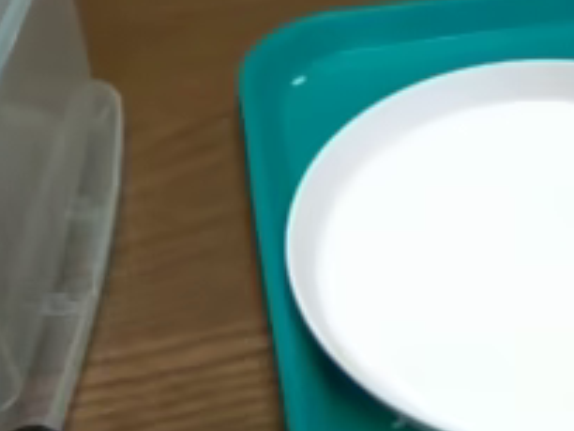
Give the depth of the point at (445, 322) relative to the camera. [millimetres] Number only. 293
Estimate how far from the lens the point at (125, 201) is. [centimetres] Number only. 36.8
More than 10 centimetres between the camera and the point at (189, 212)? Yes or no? Yes.
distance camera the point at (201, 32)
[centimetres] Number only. 45.3
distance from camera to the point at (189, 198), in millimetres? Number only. 364
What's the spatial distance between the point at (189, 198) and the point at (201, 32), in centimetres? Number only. 12.0
